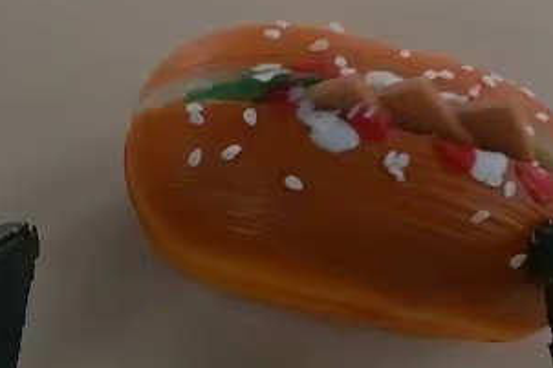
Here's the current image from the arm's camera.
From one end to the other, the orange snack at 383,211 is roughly 6 centimeters.
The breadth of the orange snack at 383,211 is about 4 centimeters.
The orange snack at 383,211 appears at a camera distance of 10 centimeters.
